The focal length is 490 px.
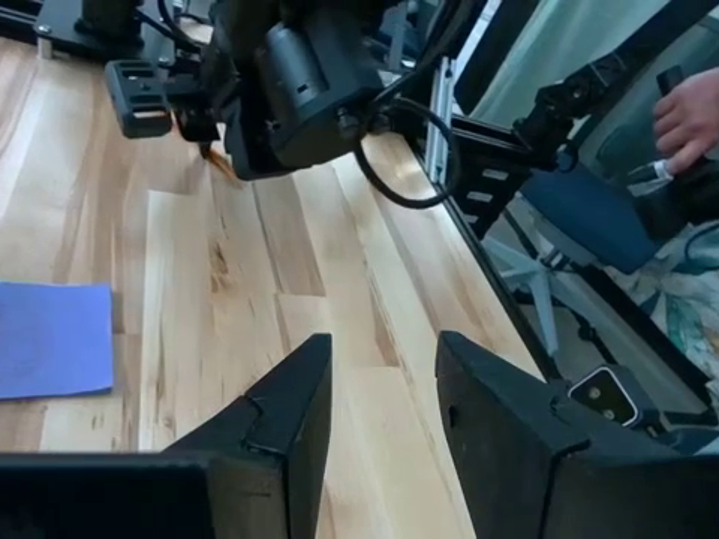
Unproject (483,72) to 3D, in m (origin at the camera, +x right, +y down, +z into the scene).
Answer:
(0.764, -1.224, 3.033)

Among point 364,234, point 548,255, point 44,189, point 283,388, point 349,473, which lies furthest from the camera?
point 548,255

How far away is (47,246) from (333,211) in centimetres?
24.2

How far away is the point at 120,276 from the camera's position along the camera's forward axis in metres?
0.315

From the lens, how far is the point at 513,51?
284.8cm

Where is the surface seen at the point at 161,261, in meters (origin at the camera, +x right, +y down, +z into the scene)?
(-0.140, -0.006, 0.338)

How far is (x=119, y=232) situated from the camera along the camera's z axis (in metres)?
0.341

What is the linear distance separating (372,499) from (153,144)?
0.347 meters

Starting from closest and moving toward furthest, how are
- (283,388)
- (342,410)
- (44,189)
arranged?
(283,388) < (342,410) < (44,189)

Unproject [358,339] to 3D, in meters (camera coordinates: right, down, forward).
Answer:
(-0.001, 0.052, 0.360)

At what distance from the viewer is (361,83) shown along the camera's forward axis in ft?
0.834

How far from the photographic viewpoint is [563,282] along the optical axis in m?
2.233

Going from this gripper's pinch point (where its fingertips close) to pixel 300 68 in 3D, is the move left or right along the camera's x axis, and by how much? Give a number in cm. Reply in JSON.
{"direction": "left", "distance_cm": 4.0}

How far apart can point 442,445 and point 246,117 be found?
0.263 metres

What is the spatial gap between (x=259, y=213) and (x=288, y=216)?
0.027 meters

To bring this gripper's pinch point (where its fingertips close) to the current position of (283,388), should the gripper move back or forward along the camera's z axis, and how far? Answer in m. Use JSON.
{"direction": "back", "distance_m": 0.034}

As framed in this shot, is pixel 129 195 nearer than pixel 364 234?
Yes

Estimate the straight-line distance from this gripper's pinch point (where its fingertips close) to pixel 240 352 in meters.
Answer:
0.219

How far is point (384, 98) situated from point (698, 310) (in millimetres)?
2321

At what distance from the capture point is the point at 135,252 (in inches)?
13.15

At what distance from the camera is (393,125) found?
25.63 inches

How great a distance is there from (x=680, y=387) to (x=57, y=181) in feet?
7.619

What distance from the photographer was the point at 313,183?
1.606 ft

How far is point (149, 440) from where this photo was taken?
0.810 feet

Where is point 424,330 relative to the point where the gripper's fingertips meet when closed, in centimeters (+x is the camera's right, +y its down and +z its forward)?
(4.5, 2.9, 28.7)

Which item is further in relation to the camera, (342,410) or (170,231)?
(170,231)

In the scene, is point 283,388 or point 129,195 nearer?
point 283,388
